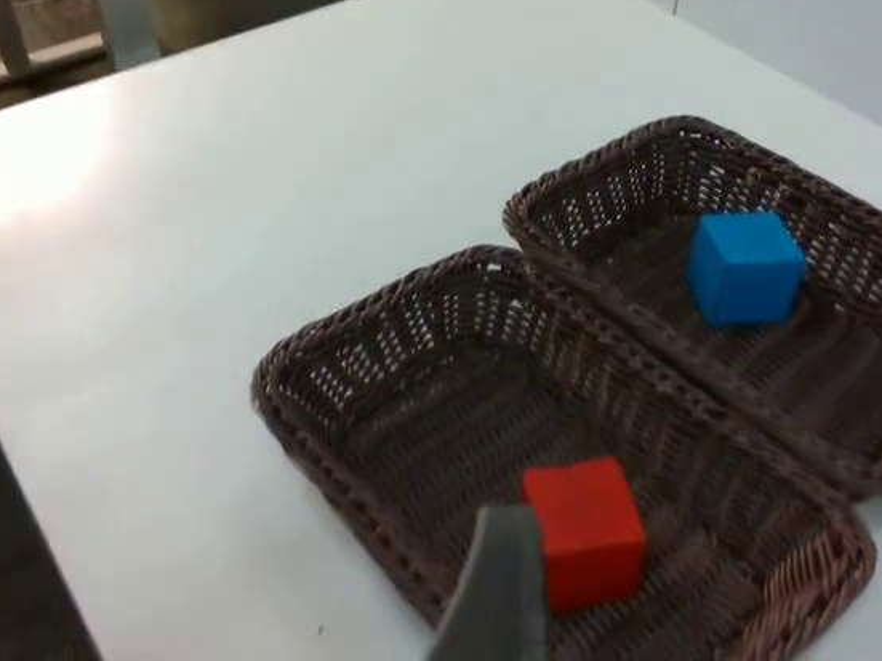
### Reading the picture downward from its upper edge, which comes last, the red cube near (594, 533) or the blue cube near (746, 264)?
the red cube

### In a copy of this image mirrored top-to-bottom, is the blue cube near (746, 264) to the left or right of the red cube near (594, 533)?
right

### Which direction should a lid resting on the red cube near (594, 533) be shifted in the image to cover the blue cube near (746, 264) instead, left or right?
right

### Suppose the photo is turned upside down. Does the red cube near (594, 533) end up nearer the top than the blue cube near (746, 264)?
yes

